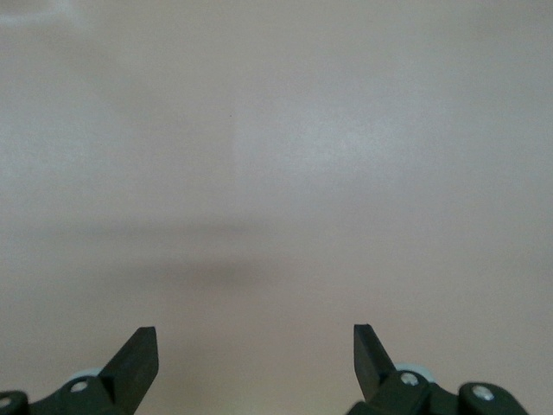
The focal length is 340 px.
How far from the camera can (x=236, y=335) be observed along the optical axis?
0.650 m

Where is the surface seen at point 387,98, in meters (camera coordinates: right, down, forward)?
(0.196, -0.197, 0.599)

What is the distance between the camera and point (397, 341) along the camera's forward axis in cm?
64.7

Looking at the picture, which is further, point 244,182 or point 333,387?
point 333,387

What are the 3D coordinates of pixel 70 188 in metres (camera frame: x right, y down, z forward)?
(-0.390, -0.039, 0.621)

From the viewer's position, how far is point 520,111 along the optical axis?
23.54 inches

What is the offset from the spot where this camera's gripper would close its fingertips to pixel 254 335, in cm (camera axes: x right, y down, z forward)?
(-3.6, 18.6, 48.5)

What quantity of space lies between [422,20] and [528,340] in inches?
25.00

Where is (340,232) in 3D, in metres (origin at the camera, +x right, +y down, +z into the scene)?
(0.116, 0.043, 0.625)

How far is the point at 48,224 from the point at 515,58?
90.7 centimetres

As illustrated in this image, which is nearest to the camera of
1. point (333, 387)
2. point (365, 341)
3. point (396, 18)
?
point (365, 341)

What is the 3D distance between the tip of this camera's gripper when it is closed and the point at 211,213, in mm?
477

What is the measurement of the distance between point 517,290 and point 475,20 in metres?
0.503

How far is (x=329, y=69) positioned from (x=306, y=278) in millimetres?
385

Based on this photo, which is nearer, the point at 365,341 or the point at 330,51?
the point at 365,341

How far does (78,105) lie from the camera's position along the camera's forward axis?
605 mm

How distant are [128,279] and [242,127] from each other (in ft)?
1.188

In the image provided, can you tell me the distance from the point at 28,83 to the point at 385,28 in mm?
650

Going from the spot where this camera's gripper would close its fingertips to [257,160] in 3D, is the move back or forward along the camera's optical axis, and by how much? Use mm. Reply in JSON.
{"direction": "forward", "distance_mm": 449}

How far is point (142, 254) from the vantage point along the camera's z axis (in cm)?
63.4

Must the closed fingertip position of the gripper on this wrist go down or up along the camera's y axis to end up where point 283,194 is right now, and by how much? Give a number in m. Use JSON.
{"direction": "up", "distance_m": 0.087}

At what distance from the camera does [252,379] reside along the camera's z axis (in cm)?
65.9

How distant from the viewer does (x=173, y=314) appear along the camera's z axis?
2.122ft

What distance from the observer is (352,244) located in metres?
0.628

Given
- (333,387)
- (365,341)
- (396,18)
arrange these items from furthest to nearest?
1. (333,387)
2. (396,18)
3. (365,341)

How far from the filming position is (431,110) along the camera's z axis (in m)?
0.600

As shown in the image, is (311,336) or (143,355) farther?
(311,336)
